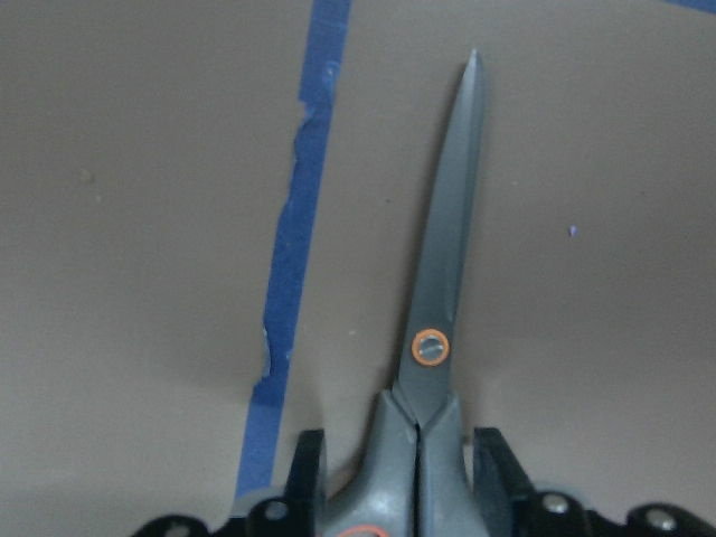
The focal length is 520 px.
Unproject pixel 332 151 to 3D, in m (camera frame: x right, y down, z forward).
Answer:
(-0.007, -0.033, 0.145)

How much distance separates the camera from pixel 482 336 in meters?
0.157

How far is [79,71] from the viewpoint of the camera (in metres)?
0.135

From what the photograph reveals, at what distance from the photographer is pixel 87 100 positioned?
0.136m

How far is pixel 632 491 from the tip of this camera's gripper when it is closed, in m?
0.081

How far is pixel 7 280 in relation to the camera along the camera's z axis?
0.464ft

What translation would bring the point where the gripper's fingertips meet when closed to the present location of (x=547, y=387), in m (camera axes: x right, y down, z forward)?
(0.047, -0.021, 0.002)

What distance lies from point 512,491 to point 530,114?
101mm

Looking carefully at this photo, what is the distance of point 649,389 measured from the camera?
0.166m

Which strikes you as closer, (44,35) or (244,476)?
(44,35)

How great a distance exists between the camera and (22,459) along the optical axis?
0.491 feet

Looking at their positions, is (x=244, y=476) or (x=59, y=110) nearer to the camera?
(x=59, y=110)

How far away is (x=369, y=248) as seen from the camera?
0.492ft

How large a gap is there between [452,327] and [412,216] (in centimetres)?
3.4

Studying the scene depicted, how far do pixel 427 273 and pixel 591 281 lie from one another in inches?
2.05

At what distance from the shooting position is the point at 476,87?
0.475 feet

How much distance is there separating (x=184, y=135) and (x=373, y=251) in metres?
0.061

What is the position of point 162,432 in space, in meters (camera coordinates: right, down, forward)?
(-0.058, 0.048, 0.153)

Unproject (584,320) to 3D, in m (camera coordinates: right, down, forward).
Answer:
(0.069, 0.015, 0.160)

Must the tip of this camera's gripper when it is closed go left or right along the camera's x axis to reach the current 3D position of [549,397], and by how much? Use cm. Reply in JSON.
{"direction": "right", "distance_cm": 4.7}

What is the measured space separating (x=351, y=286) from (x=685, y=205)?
10.4cm

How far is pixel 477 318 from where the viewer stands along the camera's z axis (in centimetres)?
15.6

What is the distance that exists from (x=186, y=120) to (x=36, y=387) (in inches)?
3.41
